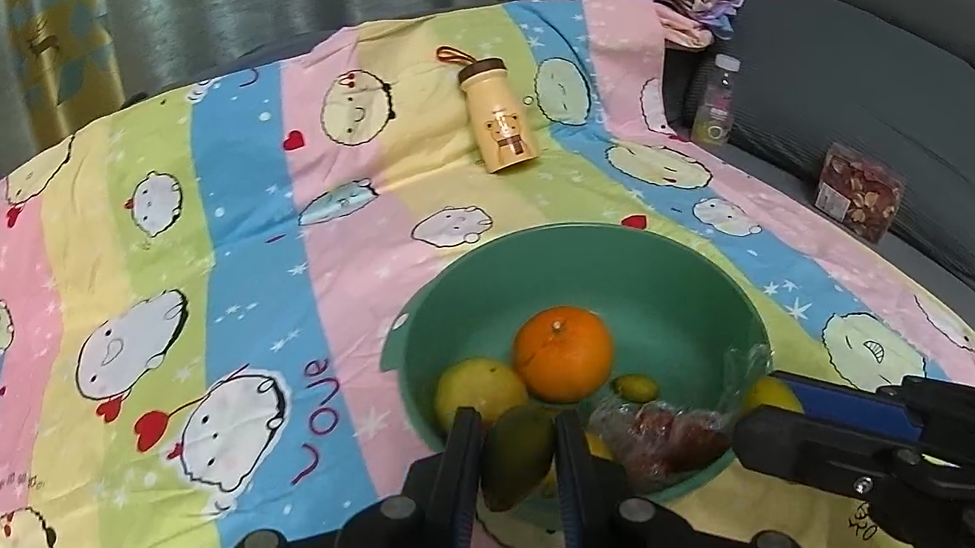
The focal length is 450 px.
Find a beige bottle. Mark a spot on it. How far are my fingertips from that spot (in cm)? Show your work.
Where the fingertips would meet: at (522, 427), depth ≈ 13.1 cm
Beige bottle: at (497, 116), depth ≈ 50.2 cm
Ahead = object depth − fingertip depth = 50.2 − 13.1 = 37.1 cm
Right of the fingertips ≈ -3.0 cm
Down from the fingertips ≈ -26.2 cm
Total distance = √(ahead² + right² + down²) = √(37.1² + (-3.0)² + (-26.2)²) = 45.5 cm
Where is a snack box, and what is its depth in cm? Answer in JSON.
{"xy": [859, 200], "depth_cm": 47.8}
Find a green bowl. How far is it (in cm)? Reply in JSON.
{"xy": [640, 262], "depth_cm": 31.1}
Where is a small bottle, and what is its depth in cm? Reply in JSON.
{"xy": [717, 102], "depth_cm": 62.9}
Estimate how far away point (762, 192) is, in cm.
55.9
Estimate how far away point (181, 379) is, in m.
0.31
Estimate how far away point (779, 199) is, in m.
0.55
